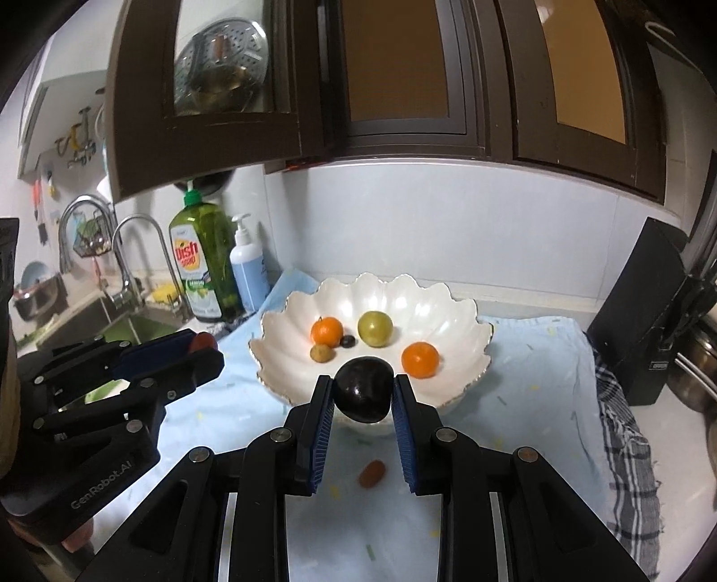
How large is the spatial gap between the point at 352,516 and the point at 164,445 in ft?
0.762

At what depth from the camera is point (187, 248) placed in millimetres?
402

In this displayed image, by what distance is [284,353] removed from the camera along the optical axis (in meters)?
0.348

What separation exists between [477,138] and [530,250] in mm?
239

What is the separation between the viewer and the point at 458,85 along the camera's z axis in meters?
0.371

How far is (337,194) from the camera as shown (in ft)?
1.341

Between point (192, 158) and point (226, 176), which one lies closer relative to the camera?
point (192, 158)

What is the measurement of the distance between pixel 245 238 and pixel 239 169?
0.137 meters

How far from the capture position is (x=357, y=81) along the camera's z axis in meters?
0.425

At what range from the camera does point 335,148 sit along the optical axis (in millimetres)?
467

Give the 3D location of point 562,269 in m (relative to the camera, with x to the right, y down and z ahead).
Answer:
(0.321, -0.062, 0.357)

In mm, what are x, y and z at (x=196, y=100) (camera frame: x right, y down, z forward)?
(-262, -328, 283)

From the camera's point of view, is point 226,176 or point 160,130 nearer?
point 160,130

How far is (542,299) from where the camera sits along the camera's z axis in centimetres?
38.5

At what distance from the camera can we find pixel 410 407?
95 mm

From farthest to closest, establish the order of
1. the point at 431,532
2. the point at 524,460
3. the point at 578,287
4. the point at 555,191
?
the point at 578,287
the point at 555,191
the point at 431,532
the point at 524,460

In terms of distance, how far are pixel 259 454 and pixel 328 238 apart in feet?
1.371

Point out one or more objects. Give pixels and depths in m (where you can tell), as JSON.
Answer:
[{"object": "dark purple plum", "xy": [364, 388], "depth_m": 0.108}, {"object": "bowl", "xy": [466, 323], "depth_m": 0.343}, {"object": "black knife block", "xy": [645, 323]}, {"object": "small dark berry", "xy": [347, 341], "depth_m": 0.382}, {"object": "small reddish fruit", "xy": [371, 473], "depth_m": 0.216}, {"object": "green fruit", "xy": [375, 327], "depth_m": 0.361}]
